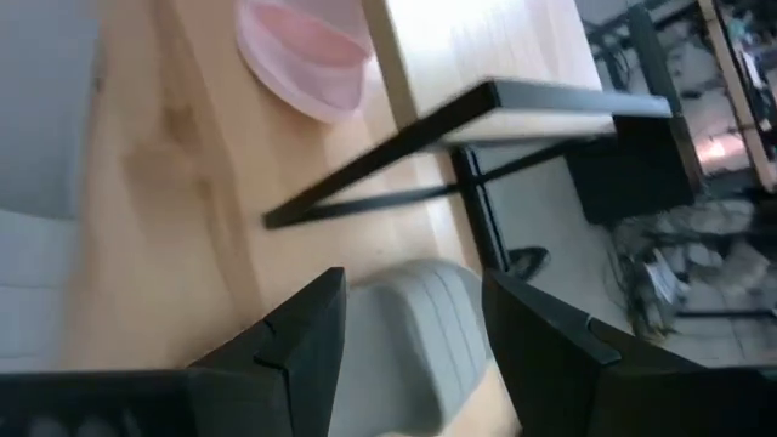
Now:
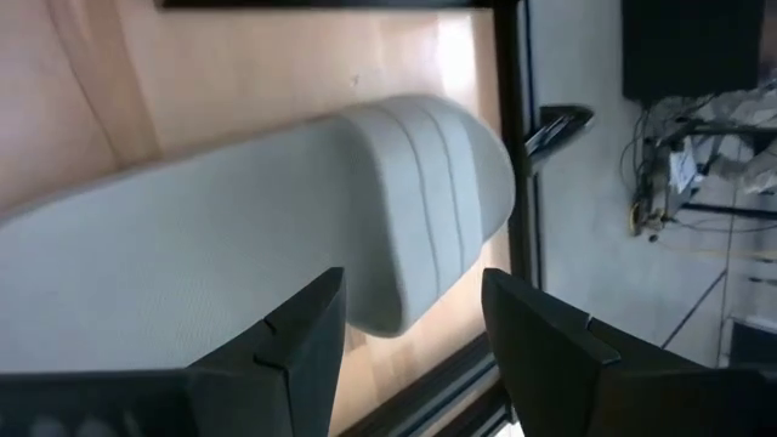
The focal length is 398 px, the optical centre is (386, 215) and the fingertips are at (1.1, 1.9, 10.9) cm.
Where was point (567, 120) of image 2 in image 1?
[530, 258]
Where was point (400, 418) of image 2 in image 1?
out of view
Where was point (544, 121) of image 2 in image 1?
[512, 262]
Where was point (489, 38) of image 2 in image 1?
[462, 212]
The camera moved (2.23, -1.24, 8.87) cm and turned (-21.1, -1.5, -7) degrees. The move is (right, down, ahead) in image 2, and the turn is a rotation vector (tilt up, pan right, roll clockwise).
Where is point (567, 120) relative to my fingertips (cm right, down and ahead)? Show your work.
Same point in image 1: (530, 258)
Lens distortion: small
Corrected for the turn = (530, 258) rotated by (21.1, 1.5, 7) degrees = (548, 128)
Shift in x = 548 - 567 = -19 px
Pixels from centre = 548 - 386 = 162 px
Depth = (focal length * move right - pixels from centre * move ahead) / shift = (398 * 2.23 - 162 * 8.87) / (-19) = (887.54 - 1436.94) / (-19) = -549.4 / (-19) = 28.9 cm
Right of the camera ≈ 13.3 cm
Down from the camera ≈ -7.0 cm
Offset = (right, down, depth) - fingertips = (13.3, -7.0, 28.9) - (1.1, 1.9, 10.9) = (12.2, -8.9, 18.0) cm
Between the fingers? no
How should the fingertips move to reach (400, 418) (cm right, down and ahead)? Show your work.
Same point in image 1: out of view, so can't triangulate
Depth by eye ≈ 24.4 cm
Right of the camera = (x - centre x) * depth / focal length = (400 - 386) * 24.4 / 398 = 0.9 cm
Down from the camera = (y - centre y) * depth / focal length = (418 - 215) * 24.4 / 398 = 12.4 cm
Offset = (right, down, depth) - fingertips = (0.9, 12.4, 24.4) - (1.1, 1.9, 10.9) = (-0.2, 10.5, 13.5) cm
Between the fingers? no
